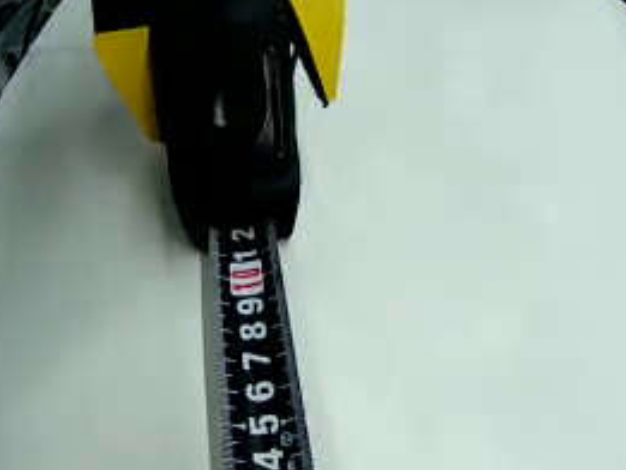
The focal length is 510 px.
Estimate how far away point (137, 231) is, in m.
0.194
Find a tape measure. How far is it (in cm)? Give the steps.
Location: (265, 442)
Edges: (222, 430), (303, 417)
Size in the image = √((303 - 222)² + (430 - 417)²) = 82 px
True size ≈ 2.2 cm
Distance from the camera = focal length · true size / size in the image = 510 · 2.2 / 82 = 13.7 cm
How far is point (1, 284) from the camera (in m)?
0.184
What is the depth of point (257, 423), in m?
0.136
